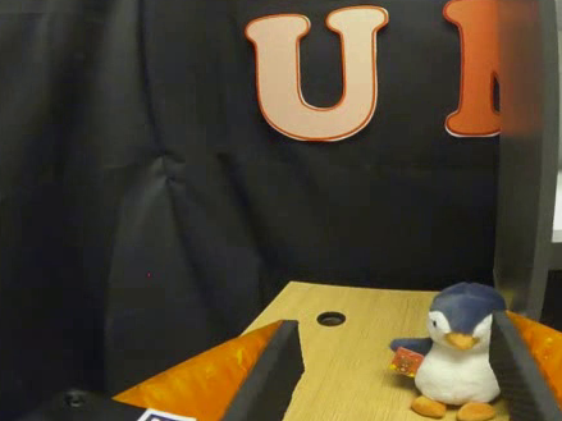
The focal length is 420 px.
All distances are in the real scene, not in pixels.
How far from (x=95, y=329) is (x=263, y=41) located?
86.5cm

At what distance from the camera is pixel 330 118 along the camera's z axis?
0.855m

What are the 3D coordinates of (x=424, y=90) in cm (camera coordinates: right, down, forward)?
(28.0, -27.0, 75.5)

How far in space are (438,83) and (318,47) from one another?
273mm

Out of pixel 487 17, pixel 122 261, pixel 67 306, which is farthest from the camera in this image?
pixel 122 261

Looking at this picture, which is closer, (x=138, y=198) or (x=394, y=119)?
(x=394, y=119)

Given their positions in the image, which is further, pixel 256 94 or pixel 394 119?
pixel 256 94

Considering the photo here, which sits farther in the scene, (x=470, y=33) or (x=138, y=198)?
(x=138, y=198)

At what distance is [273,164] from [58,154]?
19.88 inches

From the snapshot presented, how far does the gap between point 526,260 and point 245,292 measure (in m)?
0.831

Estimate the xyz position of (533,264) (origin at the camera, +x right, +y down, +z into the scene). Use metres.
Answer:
(0.228, 0.067, 0.334)

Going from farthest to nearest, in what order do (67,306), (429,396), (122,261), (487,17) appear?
1. (122,261)
2. (67,306)
3. (487,17)
4. (429,396)

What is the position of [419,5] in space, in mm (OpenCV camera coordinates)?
(261, -466, 704)

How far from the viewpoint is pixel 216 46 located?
0.929 m

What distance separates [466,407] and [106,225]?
0.833 metres

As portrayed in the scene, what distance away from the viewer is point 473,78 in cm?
70.1

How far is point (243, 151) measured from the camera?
0.979m

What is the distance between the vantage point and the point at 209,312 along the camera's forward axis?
1.100m

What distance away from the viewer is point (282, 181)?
955 mm

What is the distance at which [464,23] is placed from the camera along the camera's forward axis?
2.197 feet

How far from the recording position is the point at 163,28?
0.921m

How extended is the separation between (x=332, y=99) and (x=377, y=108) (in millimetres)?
100

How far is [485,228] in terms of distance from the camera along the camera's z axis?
79.9cm
